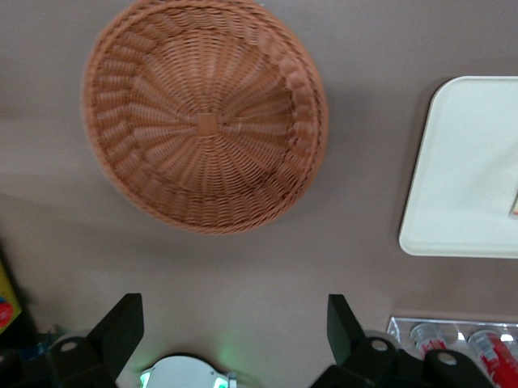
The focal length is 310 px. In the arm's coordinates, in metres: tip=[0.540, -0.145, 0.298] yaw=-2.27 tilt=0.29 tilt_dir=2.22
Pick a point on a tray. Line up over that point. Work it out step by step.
Tray: pixel (460, 186)
Going straight down, the gripper lands at: (264, 144)
Gap right in the image: about 0.280 m
Gap up in the image: about -0.063 m
Image right, in the arm's axes = (cos(yaw), sin(yaw)) = (cos(-2.27), sin(-2.27)) = (-0.644, -0.765)
Image up, in the arm's axes = (-sin(yaw), cos(yaw)) = (0.765, -0.644)
Move = gap right * image right + gap up * image up = 0.280 * (-0.644, -0.765) + (-0.063) * (0.765, -0.644) = (-0.229, -0.174) m
Target = tip + move = (0.540, -0.145) + (-0.229, -0.174) = (0.311, -0.319) m
Length of the move = sqrt((-0.229)^2 + (-0.174)^2) = 0.288 m
Lined up already (within 0.02 m)? 0.288 >= 0.02, so no
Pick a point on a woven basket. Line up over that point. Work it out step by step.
Woven basket: pixel (206, 121)
Going straight down, the gripper lands at: (264, 144)
Gap right in the image: about -0.076 m
Gap up in the image: about 0.031 m
Image right, in the arm's axes = (cos(yaw), sin(yaw)) = (cos(-2.27), sin(-2.27)) = (-0.644, -0.765)
Image up, in the arm's axes = (-sin(yaw), cos(yaw)) = (0.765, -0.644)
Move = gap right * image right + gap up * image up = -0.076 * (-0.644, -0.765) + 0.031 * (0.765, -0.644) = (0.073, 0.038) m
Target = tip + move = (0.540, -0.145) + (0.073, 0.038) = (0.613, -0.107) m
Length of the move = sqrt(0.073^2 + 0.038^2) = 0.082 m
Lined up already (within 0.02 m)? 0.082 >= 0.02, so no
